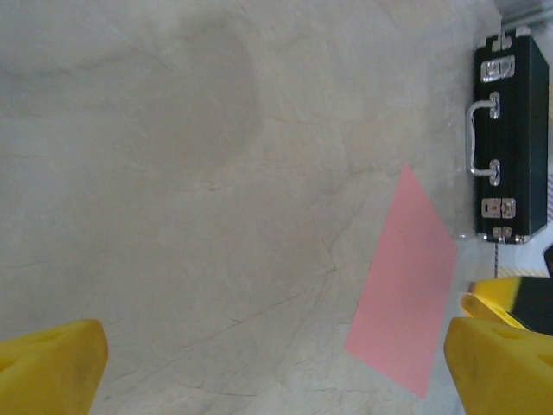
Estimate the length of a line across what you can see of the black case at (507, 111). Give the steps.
Physical span ≈ 29.3 cm
Opposite edges: (507, 32), (507, 242)
Span in the image = 242 - 32 = 210 px
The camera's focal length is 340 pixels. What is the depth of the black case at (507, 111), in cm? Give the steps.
Distance from the camera = focal length × physical span / span in the image = 340 × 29.3 / 210 = 47.4 cm
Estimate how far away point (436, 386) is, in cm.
41.6
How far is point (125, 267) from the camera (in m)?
0.155
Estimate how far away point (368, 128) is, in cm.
29.8
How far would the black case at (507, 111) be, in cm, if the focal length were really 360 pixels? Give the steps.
Distance from the camera = focal length × physical span / span in the image = 360 × 29.3 / 210 = 50.2 cm
